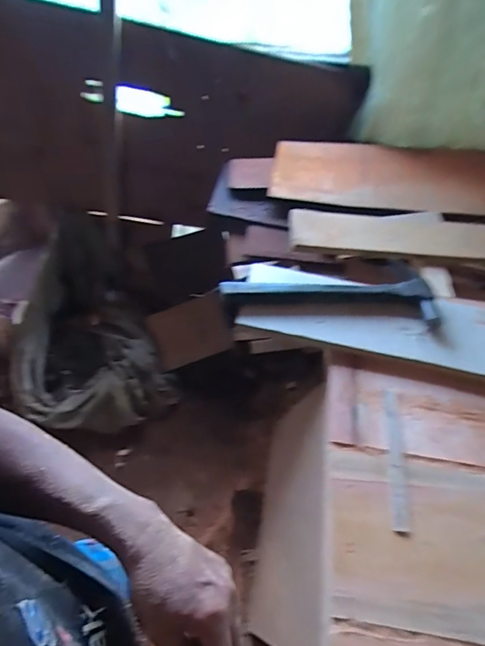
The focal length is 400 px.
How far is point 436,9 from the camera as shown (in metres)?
0.783

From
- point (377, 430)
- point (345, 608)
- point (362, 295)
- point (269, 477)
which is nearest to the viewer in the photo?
point (345, 608)

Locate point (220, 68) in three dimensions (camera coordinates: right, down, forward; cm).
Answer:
(-5.4, -63.1, 98.8)

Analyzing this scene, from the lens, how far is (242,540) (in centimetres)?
119.2

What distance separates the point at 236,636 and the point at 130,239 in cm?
119.7

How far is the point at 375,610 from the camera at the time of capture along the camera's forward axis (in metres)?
0.393

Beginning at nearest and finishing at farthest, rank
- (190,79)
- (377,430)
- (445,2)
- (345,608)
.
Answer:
1. (345,608)
2. (377,430)
3. (445,2)
4. (190,79)

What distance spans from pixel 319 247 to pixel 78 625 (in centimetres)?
67.2

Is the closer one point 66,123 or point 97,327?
point 66,123

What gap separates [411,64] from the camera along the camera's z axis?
899mm

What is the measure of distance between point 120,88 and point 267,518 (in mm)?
1273

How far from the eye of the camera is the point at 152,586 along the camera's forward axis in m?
0.313

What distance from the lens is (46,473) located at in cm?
34.1

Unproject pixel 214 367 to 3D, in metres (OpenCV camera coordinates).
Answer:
(-0.101, 0.163, 1.444)

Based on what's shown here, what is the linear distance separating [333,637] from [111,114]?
1.192 m

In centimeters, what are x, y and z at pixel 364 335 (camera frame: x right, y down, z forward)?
(18.1, 1.9, 59.2)

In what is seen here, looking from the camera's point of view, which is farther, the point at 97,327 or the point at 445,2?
the point at 97,327

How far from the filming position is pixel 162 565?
321 millimetres

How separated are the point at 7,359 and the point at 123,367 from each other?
414mm

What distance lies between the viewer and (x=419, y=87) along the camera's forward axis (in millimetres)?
896

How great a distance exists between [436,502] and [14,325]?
140.1 centimetres

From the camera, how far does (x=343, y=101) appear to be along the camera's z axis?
3.644 ft

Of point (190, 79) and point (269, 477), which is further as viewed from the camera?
point (269, 477)
